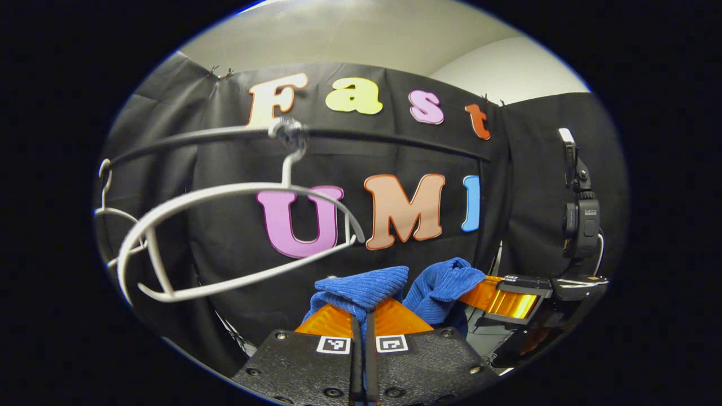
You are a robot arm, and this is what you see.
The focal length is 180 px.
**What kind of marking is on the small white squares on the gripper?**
Black-and-white square marker codes

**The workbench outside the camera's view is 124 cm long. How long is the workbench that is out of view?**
The workbench is 124 cm long.

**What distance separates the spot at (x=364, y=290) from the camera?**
10.6 cm

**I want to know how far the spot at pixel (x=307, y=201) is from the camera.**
58.3 cm

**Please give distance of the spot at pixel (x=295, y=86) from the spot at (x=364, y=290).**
81.0 cm

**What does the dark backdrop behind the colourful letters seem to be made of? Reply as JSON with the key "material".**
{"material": "fabric"}

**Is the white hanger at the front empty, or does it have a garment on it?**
The white hanger is empty.

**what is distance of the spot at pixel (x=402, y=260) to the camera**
64.7 cm

